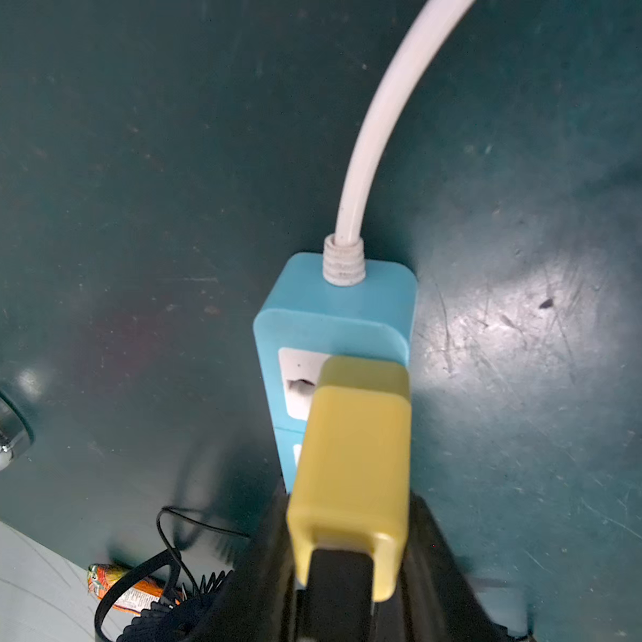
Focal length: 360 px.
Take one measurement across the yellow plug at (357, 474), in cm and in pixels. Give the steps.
Real size: about 4.2 cm
Edge pixels: (341, 549), (383, 361)
Size in the image = sqrt((383 - 341)^2 + (549 - 361)^2) = 193 px
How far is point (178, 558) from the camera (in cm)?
32.0
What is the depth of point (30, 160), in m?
0.137
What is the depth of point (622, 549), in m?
0.180
